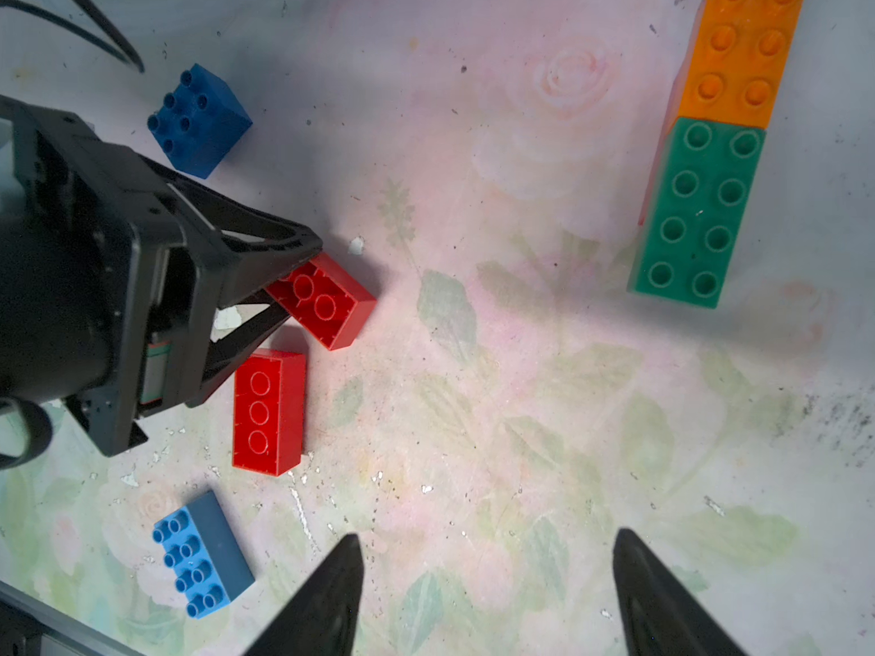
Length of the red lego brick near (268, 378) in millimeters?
around 67 mm
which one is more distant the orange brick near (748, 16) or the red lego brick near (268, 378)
the red lego brick
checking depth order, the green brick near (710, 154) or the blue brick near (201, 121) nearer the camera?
the green brick
